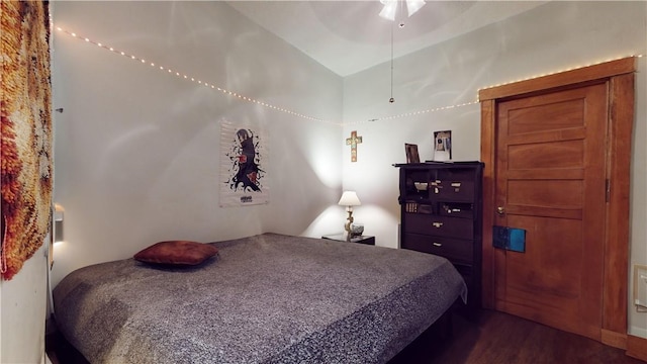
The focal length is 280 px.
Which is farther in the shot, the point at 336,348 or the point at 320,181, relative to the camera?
the point at 320,181

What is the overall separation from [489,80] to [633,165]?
1.30m

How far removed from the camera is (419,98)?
3.26m

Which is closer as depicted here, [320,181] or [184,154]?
[184,154]

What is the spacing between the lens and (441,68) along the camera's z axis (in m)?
3.09

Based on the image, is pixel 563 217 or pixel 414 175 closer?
pixel 563 217

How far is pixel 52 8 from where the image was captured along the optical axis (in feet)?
5.07

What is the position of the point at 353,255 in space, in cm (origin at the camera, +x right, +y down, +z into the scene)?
(21, 53, 200)

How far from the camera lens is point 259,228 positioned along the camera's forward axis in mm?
2865

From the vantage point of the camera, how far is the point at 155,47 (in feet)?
6.83

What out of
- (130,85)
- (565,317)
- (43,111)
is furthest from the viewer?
(565,317)

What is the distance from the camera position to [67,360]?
1.46 m

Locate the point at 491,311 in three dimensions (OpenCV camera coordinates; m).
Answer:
(1.61, 1.25, 2.67)

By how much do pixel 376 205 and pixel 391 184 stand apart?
0.35 meters

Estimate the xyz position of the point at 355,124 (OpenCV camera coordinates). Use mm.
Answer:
(441, -791, 3850)

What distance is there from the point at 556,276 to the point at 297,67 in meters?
3.33

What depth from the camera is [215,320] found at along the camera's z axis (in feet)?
3.29

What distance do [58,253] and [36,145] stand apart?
1382mm

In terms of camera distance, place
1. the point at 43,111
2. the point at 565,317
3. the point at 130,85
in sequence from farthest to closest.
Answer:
the point at 565,317 → the point at 130,85 → the point at 43,111

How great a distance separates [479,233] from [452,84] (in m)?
1.59

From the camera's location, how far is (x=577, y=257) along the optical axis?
233cm

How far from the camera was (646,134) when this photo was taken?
2.00 metres

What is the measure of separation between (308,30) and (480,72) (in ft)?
5.95
